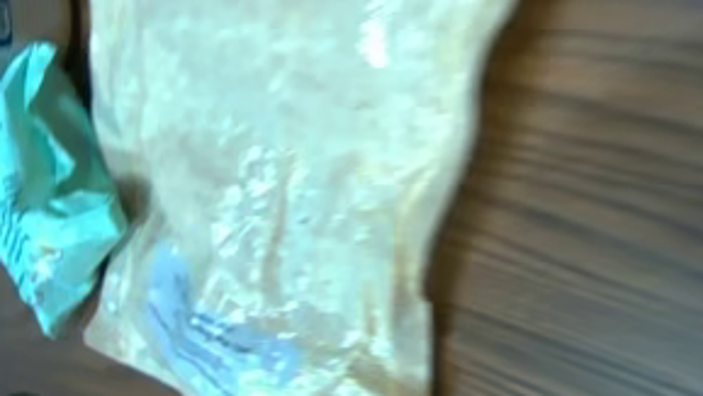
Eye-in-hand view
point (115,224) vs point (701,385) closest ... Point (701,385).
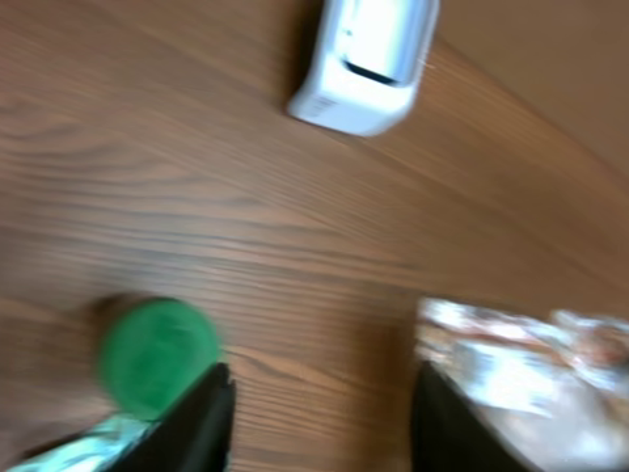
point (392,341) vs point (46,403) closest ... Point (46,403).
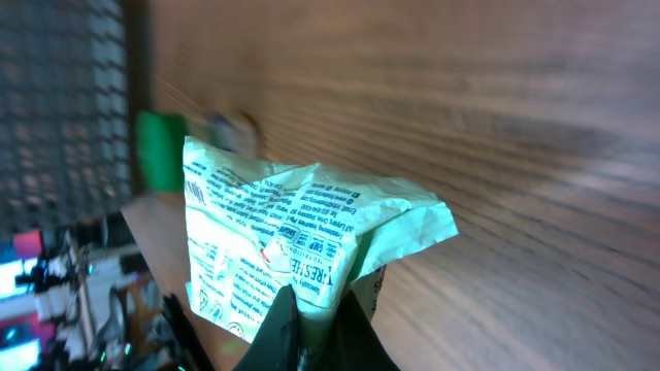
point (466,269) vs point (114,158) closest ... Point (466,269).
